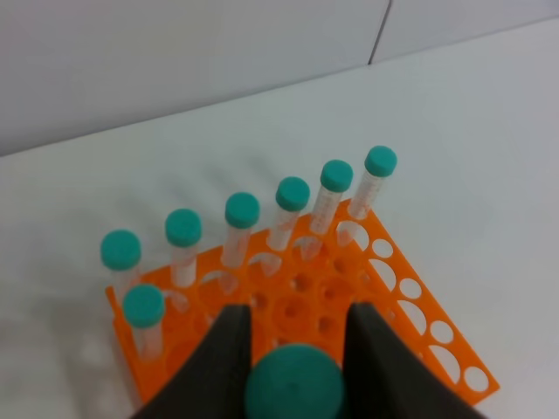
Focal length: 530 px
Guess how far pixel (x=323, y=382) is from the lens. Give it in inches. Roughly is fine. Around 4 in.
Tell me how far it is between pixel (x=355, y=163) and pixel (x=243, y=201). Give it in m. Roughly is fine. Just about 0.23 m.
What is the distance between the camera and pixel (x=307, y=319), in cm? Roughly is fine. Roughly 39 cm.
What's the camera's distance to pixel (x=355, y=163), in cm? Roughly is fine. 53 cm or so.
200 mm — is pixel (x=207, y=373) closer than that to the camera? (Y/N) Y.
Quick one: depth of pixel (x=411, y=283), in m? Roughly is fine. Its depth is about 0.40 m.
